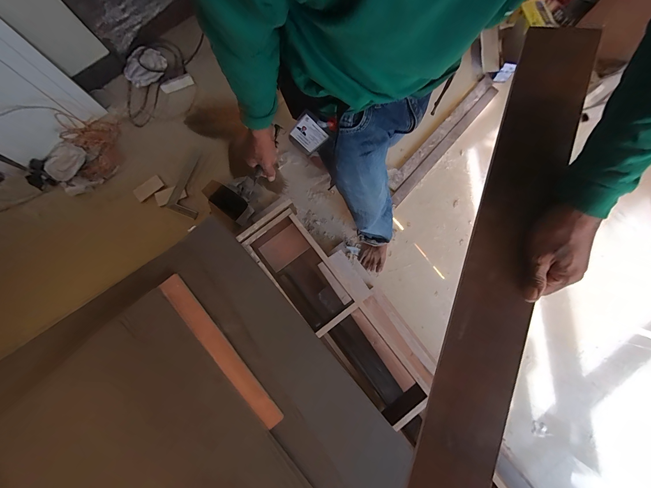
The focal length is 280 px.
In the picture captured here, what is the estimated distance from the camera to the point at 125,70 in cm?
124.0

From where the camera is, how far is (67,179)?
1180 mm

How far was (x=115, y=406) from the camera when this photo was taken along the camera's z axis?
2.941ft

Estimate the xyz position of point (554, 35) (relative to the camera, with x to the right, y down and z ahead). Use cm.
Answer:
(36.0, -32.7, 43.5)

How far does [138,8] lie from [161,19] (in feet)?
0.38

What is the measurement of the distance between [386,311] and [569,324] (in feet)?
2.62

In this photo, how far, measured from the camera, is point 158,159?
48.63 inches

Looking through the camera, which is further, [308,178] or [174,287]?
[308,178]

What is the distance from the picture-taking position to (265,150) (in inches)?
23.90

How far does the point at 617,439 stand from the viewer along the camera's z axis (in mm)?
1099

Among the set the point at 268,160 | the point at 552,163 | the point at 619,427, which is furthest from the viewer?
the point at 619,427

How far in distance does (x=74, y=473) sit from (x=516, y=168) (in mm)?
1378

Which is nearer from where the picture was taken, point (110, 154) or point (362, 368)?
point (362, 368)

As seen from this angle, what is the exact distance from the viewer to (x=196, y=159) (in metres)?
1.25

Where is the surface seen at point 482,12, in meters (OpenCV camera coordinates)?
(0.137, -0.202, 0.242)

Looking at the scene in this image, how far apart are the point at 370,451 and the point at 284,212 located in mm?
806

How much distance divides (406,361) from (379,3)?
0.90 m

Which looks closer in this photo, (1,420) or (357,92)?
(357,92)

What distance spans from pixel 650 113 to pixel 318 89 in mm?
391

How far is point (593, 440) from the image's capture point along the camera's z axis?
1.08m

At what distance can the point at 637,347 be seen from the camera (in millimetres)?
1148

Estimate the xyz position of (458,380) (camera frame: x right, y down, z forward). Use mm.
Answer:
(188, 194, 392)

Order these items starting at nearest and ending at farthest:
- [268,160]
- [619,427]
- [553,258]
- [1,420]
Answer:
[553,258] → [268,160] → [1,420] → [619,427]
